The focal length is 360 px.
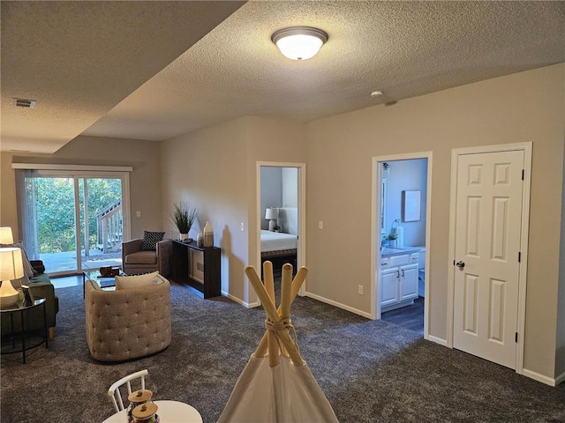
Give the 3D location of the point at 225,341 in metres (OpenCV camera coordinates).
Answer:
(-0.61, 1.40, 3.90)

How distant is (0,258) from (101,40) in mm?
2669

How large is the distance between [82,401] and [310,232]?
11.6 ft

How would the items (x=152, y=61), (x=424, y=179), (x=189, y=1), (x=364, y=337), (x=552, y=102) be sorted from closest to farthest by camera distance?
(x=189, y=1) → (x=152, y=61) → (x=552, y=102) → (x=364, y=337) → (x=424, y=179)

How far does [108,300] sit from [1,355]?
1333mm

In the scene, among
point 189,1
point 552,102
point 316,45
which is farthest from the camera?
point 552,102

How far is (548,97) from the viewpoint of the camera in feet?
9.77

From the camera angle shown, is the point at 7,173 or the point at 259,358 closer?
the point at 259,358

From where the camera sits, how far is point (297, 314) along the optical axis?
4777mm

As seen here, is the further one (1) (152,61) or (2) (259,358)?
(1) (152,61)

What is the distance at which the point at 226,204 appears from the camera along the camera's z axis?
5520mm

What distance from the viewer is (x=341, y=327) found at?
14.1ft

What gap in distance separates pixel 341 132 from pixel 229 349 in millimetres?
3053

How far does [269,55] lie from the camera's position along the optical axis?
107 inches

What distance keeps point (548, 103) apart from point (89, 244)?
295 inches

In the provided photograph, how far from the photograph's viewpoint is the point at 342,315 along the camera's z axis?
470 cm

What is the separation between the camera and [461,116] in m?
3.58

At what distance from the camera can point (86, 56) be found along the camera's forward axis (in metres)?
1.78

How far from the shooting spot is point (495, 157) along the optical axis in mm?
3334

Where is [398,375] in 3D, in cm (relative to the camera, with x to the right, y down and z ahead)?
(102, 144, 318)

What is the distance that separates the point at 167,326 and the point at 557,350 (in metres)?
3.52

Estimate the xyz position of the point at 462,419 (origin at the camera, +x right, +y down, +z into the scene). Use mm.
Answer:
(1272, 1478, 2564)

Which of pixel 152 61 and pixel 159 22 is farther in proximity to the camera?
pixel 152 61
